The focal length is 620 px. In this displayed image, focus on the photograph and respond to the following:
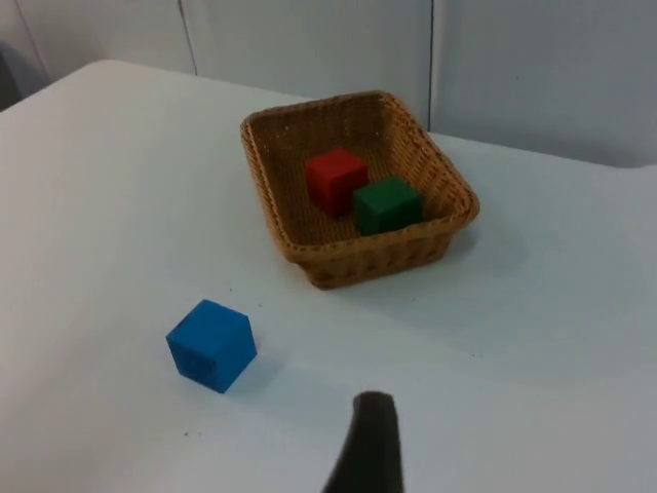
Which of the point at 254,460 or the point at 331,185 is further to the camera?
the point at 331,185

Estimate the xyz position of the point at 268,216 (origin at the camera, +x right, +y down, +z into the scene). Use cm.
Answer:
(-5.6, -4.6, 59.3)

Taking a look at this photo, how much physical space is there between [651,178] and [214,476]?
55.5cm

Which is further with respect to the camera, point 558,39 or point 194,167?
point 194,167

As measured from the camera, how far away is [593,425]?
467 millimetres

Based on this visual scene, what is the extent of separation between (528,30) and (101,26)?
2.298 ft

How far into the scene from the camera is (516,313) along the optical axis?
0.558 meters

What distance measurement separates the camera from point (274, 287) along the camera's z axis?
2.008ft

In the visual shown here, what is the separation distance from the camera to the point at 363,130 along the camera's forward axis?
777mm

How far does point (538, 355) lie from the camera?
52.0 centimetres

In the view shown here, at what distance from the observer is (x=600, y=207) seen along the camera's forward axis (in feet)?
2.173

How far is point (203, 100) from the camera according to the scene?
93.8cm

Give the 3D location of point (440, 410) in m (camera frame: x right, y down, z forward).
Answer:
(0.088, 0.114, 0.488)

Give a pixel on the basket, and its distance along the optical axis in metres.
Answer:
[358, 256], 0.562 metres

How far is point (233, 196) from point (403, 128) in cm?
21.3

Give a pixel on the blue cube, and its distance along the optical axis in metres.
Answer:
[210,343], 0.496 metres

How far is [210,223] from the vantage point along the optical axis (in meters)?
0.702

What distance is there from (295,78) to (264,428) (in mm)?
572
